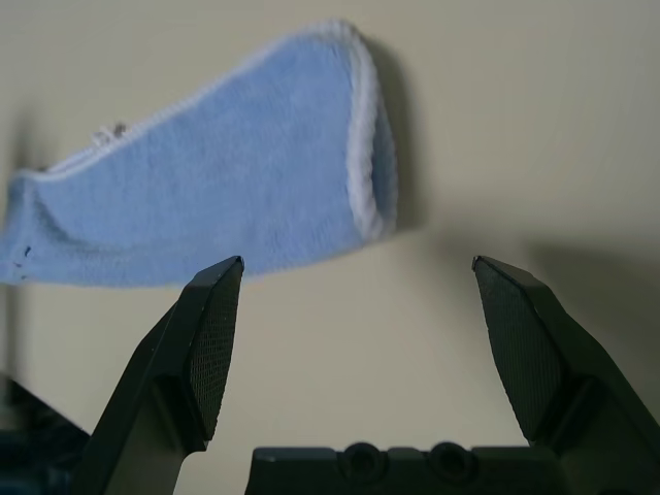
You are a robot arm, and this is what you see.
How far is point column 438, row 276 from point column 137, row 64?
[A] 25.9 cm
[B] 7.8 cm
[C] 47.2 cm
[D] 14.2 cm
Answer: A
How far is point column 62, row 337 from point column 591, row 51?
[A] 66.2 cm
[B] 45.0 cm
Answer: B
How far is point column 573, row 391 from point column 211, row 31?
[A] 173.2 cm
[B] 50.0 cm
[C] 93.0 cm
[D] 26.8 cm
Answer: D
